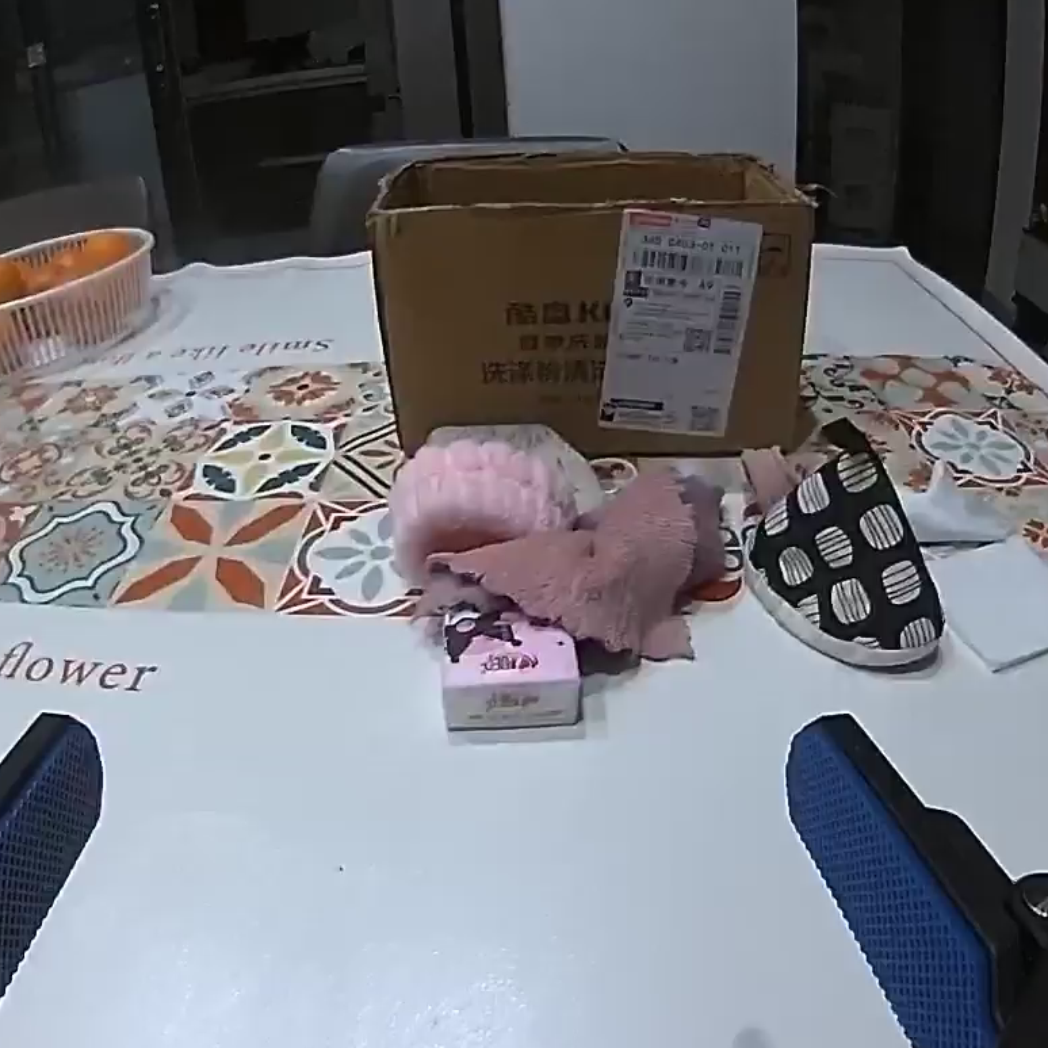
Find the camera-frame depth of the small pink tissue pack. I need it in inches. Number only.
12.0
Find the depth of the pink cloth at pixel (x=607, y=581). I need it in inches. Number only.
12.8
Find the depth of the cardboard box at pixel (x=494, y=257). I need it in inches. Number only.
16.5
